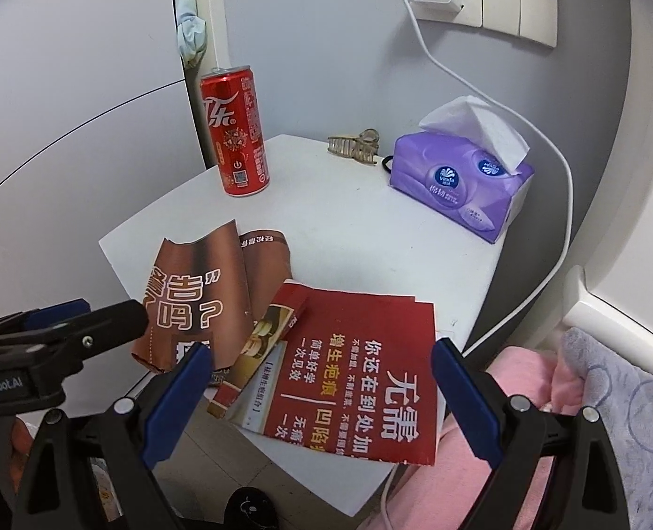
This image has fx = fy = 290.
Between the white nightstand at (369,249) and the red leaflet at (360,370), the more distant from the lens is the white nightstand.
The tall red cola can at (236,131) sits 254 millimetres from the camera.
Between the curled brown leaflet at (201,295) and the point at (340,119), the greater distance from the camera belongs to the point at (340,119).
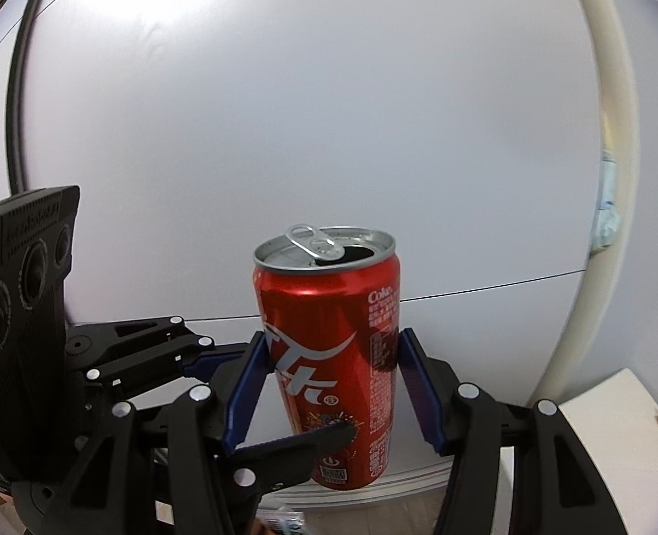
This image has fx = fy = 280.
Between the can at (331,315) and the point at (337,188), the more distant from the lens is the point at (337,188).
The point at (248,233) sits 290 millimetres from the camera.
Between the point at (413,231) and the point at (243,79), the greater distance from the camera belongs to the point at (413,231).
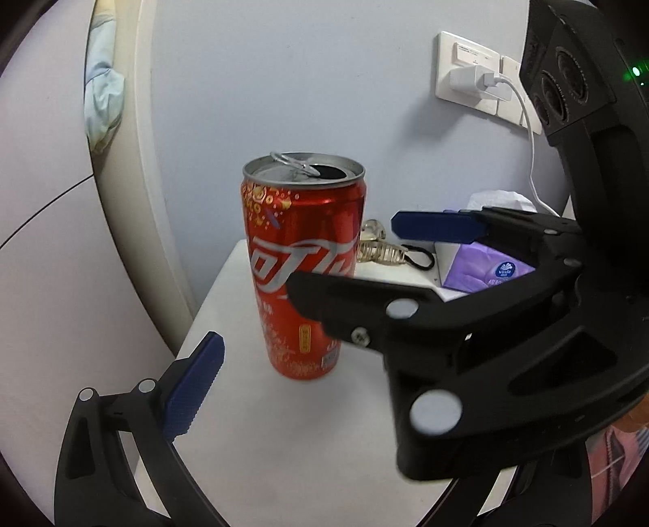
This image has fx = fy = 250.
Between the small white table at (292,425) and the opened red Coca-Cola can at (304,230), the more distant from the lens is the small white table.
The point at (154,214) sits 258 millimetres from the camera.
Between the point at (197,148) and the point at (235,246), the greater distance from the camera belongs to the point at (235,246).
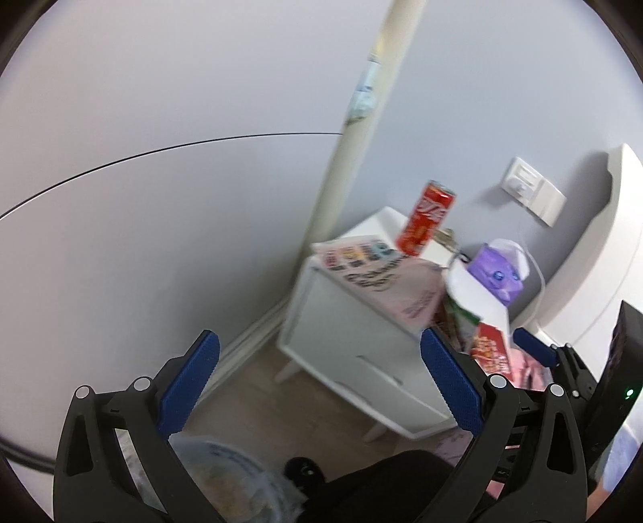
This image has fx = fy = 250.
Between the point at (279,197) and the point at (197,162), the more distant from the lens is the point at (279,197).
The point at (357,77) sits 418 millimetres from the camera.
Between the point at (241,234) and the point at (272,373), the greater distance from the camera belongs to the point at (272,373).
